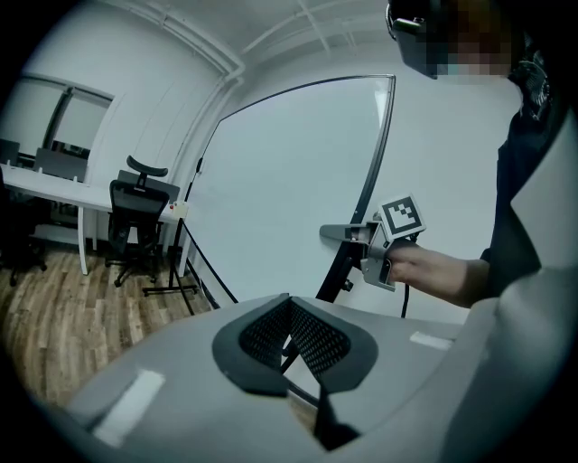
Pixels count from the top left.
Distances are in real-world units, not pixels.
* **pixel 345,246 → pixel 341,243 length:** 1 centimeter
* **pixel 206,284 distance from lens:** 126 centimeters
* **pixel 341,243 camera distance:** 27 centimeters
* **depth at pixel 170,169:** 148 centimeters
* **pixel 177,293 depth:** 126 centimeters
